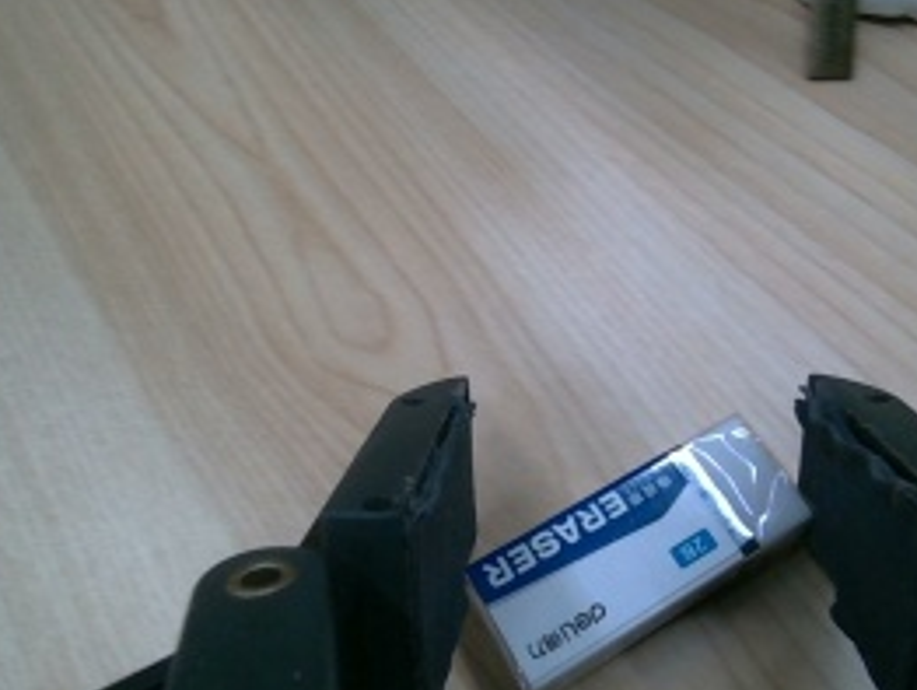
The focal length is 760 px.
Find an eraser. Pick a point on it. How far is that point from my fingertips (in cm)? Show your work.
Where the fingertips would meet: pixel (636, 425), depth: about 11.2 cm
Eraser: pixel (638, 555), depth: about 8.4 cm
Ahead = object depth - fingertip depth = 8.4 - 11.2 = -2.8 cm
Right of the fingertips: about -0.2 cm
Down from the fingertips: about 1.3 cm
Distance = sqrt(ahead^2 + right^2 + down^2) = sqrt((-2.8)^2 + (-0.2)^2 + 1.3^2) = 3.1 cm
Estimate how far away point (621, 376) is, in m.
0.121
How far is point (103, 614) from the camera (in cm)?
10.2
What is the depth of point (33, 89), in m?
0.156
